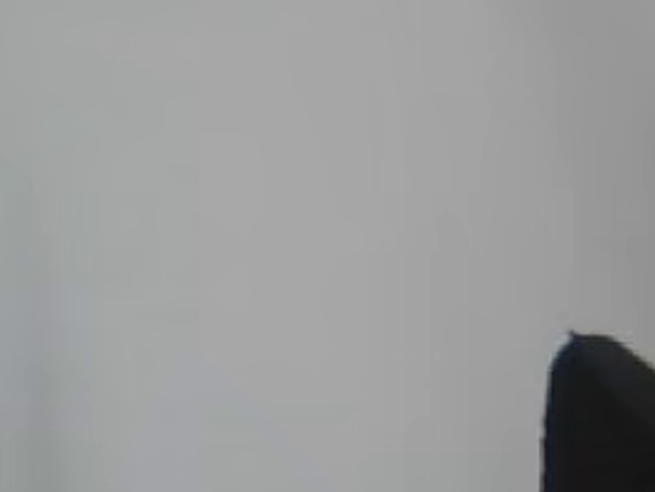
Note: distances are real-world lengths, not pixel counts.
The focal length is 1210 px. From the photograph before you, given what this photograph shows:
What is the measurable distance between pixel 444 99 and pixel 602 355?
36.6cm

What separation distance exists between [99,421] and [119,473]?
1.8 cm

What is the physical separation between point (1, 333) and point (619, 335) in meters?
0.211

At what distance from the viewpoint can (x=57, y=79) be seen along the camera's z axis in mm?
446

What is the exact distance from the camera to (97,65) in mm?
453

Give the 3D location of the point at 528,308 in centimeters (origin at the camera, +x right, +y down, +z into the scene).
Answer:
(6.9, 2.1, 43.6)

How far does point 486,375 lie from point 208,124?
0.134 meters

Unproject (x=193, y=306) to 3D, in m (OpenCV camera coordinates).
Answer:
(-0.046, 0.021, 0.413)

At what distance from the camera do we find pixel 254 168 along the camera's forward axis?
44.3 cm

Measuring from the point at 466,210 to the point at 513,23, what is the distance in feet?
0.311

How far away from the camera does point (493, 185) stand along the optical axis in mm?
459

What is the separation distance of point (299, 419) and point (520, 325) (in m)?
0.087

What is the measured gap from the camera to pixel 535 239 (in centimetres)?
45.1

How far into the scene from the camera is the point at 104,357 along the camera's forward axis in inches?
15.69

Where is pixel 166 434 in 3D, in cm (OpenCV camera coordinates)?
(-5.1, 6.0, 39.1)

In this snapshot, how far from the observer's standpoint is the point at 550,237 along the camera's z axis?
0.452 m

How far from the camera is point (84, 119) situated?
1.445 feet

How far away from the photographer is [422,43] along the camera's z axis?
48.6 centimetres
